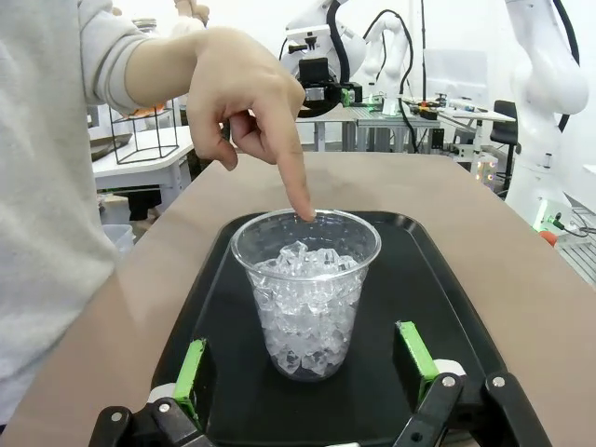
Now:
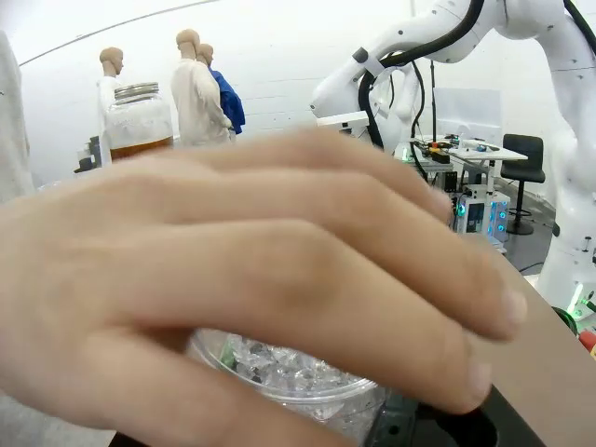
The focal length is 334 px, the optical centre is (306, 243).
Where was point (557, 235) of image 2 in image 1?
[520, 153]
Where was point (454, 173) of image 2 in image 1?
[441, 130]
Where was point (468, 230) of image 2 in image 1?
hidden
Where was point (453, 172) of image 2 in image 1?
[440, 129]
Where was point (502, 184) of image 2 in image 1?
[492, 150]
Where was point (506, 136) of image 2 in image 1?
[496, 102]
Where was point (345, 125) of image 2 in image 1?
[309, 34]
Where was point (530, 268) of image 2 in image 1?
hidden
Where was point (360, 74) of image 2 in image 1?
[329, 2]
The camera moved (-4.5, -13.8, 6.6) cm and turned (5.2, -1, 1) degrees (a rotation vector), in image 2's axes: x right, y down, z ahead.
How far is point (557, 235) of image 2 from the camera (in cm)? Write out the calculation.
Match in image 1: (520, 153)
Lens distortion: too large to triangulate
Estimated depth: about 58.6 cm
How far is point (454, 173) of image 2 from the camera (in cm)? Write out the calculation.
Match in image 1: (441, 130)
Lens distortion: too large to triangulate
Estimated depth: about 219.4 cm
